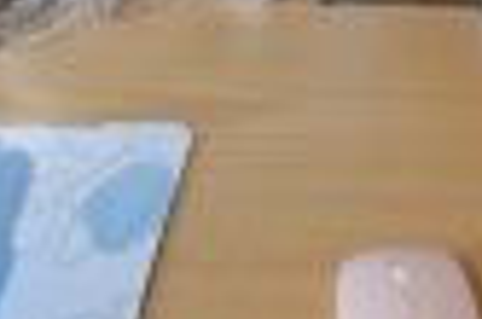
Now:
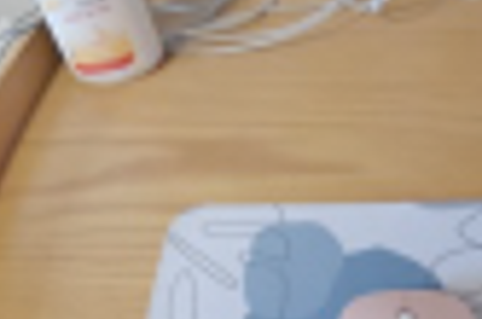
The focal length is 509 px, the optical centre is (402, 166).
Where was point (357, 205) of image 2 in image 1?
[21, 126]
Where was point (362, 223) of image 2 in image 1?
[19, 134]
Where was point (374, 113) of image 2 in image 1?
[64, 77]
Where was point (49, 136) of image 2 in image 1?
out of view
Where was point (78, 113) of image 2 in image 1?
out of view
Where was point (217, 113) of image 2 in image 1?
out of view
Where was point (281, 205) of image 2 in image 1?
out of view
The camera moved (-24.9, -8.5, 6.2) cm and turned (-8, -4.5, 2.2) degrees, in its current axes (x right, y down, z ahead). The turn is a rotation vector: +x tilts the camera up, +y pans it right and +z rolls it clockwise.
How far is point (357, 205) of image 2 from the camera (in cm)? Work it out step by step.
Match in image 1: (21, 126)
Lens distortion: too large to triangulate
Depth by eye: about 26.4 cm
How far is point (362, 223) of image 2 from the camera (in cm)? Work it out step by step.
Match in image 1: (19, 134)
Lens distortion: too large to triangulate
Depth by eye: about 25.8 cm
